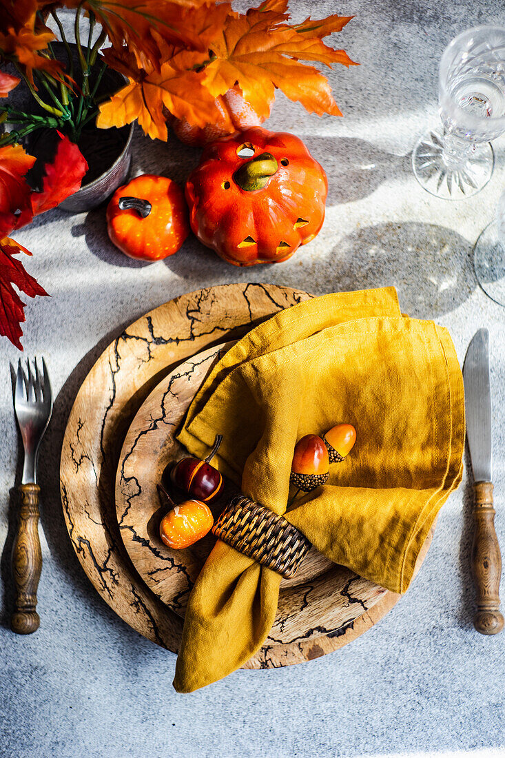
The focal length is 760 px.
From the wooden charger plate located at (111, 429) to the yellow linen napkin located at (359, 491) it is 7.3 in.
From the viewpoint of this photo, the orange gourd located at (257, 196) is 20.8 in away.
The distance between the lens and the silver fork is 22.7 in.
From the viewpoint of this photo, the wooden charger plate located at (111, 429) is 22.1 in away.
